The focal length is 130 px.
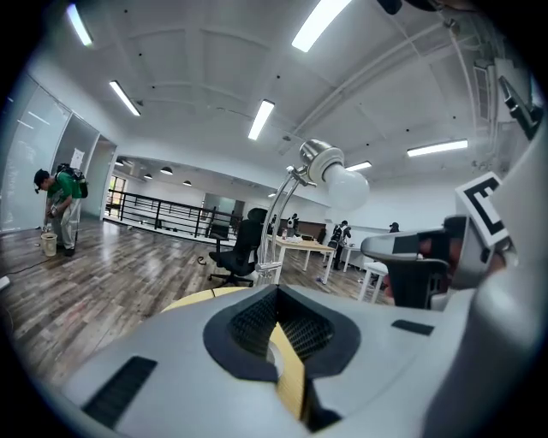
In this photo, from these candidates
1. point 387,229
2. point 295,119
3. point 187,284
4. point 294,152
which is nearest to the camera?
point 187,284

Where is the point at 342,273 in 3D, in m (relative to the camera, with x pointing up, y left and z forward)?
(-1.471, -1.855, 3.206)

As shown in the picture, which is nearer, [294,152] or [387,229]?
[387,229]

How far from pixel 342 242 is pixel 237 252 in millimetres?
3093

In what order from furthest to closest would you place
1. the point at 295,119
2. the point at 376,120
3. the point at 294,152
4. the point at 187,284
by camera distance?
the point at 294,152, the point at 295,119, the point at 376,120, the point at 187,284

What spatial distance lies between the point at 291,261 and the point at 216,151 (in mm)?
3960

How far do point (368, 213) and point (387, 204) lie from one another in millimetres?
681

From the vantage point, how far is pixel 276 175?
13.732ft

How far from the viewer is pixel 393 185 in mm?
3036

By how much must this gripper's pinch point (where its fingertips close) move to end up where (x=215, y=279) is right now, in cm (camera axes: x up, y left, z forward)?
(-83.2, 91.5, 162.6)

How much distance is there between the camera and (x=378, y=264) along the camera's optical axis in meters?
1.339

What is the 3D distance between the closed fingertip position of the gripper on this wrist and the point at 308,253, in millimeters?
3144

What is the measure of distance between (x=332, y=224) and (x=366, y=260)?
75.62 inches

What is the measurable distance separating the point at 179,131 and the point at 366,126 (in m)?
4.950

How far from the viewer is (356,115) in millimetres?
1961

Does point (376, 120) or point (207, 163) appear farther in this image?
point (207, 163)

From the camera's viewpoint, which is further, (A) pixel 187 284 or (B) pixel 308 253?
(B) pixel 308 253

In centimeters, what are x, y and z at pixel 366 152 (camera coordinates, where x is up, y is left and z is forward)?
(183.6, -243.2, 284.3)

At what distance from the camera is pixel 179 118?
275.0 centimetres

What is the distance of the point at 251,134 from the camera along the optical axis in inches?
98.76

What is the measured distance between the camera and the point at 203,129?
312.8cm

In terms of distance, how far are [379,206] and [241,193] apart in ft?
16.737

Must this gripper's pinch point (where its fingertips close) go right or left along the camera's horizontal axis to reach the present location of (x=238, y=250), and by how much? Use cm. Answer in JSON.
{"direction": "left", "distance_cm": 43.4}

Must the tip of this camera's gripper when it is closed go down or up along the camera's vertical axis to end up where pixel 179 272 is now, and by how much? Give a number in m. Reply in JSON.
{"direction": "down", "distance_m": 0.720}

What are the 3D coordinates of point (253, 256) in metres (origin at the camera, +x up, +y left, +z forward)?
(-0.443, 0.282, 1.547)

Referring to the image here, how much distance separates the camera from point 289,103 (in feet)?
7.355

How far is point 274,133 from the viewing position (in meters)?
3.245
